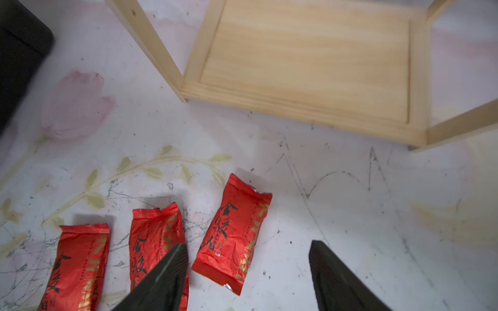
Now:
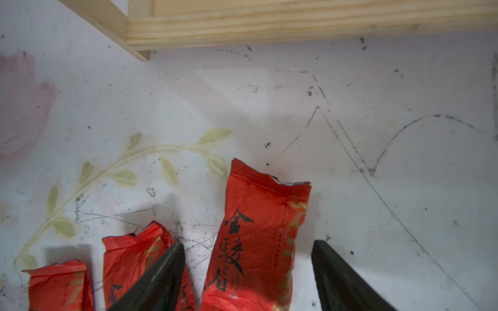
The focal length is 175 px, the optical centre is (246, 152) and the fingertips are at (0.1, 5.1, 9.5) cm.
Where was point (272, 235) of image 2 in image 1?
[247, 218]
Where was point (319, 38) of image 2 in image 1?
[288, 119]
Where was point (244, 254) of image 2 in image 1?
[229, 227]
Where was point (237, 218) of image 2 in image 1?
[229, 206]
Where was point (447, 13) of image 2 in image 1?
[345, 124]
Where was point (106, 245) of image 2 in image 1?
[134, 214]
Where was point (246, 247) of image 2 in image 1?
[231, 223]
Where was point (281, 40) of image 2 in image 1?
[269, 114]
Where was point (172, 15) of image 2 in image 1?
[211, 85]
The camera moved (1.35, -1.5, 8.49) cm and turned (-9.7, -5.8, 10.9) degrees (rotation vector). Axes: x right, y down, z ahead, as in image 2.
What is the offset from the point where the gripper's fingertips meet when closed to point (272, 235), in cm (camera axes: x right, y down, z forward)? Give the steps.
Same point in image 1: (247, 218)
Lens distortion: small
Corrected for the turn = (247, 218) rotated by (9.7, 5.8, -10.9) degrees = (274, 184)
Shift in y = 184 − 235 = -51 px
Pixels from centre = 184 − 152 = 32 px
Depth = (focal length × move down − pixels from centre × move ahead) / shift = (175 × (-1.5) − 32 × 8.49) / (-51) = (-262.5 − 271.68) / (-51) = -534.18 / (-51) = 10.5 cm
Right of the camera ≈ 1.6 cm
Down from the camera ≈ 4.7 cm
Offset = (right, down, depth) − fingertips = (1.6, 4.7, 10.5) − (0.1, 5.1, 9.5) = (1.5, -0.4, 1.0) cm
Between the fingers? maybe
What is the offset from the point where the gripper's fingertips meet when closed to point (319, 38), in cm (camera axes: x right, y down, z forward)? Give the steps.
Same point in image 1: (288, 119)
Lens distortion: small, but non-square pixels can throw off triangulation
Estimated depth ≈ 11.3 cm
Right of the camera ≈ 4.7 cm
Down from the camera ≈ -6.9 cm
Offset = (right, down, depth) − fingertips = (4.7, -6.9, 11.3) − (0.1, 5.1, 9.5) = (4.6, -12.0, 1.8) cm
Between the fingers? no
